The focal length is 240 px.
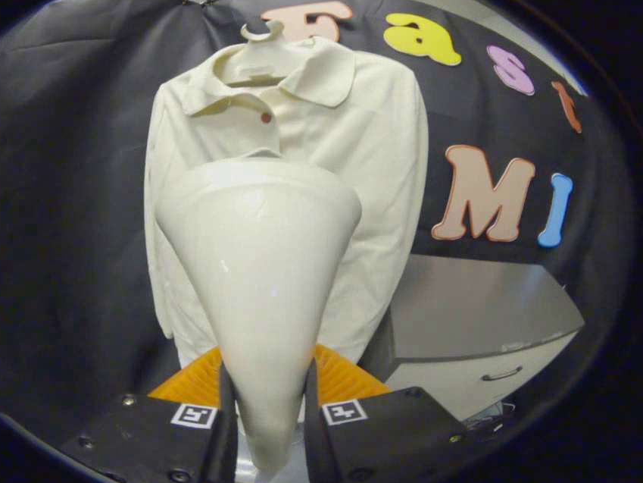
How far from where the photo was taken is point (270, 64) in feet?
0.770

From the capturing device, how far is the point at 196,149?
0.262 meters

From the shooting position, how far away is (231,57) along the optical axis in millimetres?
226

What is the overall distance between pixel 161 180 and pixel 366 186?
0.280 metres

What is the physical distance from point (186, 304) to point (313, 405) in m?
0.354

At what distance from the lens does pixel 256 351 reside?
0.093 m

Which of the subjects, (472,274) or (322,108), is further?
(472,274)

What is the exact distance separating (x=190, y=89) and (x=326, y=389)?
38.0cm

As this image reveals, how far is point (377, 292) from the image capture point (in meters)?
0.343

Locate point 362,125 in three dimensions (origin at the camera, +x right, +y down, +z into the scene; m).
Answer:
(0.056, -0.159, 0.263)

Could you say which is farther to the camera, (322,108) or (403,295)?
(403,295)

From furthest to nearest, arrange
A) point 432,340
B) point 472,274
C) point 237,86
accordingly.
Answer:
point 472,274 → point 432,340 → point 237,86

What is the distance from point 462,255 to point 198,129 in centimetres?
79.5

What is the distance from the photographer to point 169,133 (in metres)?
0.258

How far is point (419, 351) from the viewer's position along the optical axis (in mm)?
311

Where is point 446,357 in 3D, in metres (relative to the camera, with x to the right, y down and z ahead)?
(0.201, 0.197, 0.292)

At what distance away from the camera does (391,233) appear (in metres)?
0.313

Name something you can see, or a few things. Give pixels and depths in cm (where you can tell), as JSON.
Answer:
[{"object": "drawer handle", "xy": [500, 376]}, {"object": "pale hanger", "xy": [261, 40]}, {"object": "cream polo shirt", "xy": [381, 154], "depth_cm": 27.7}, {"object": "grey cabinet", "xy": [464, 313], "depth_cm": 38.1}, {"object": "white garment steamer", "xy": [260, 260]}, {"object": "red button", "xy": [266, 117], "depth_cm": 24.3}]
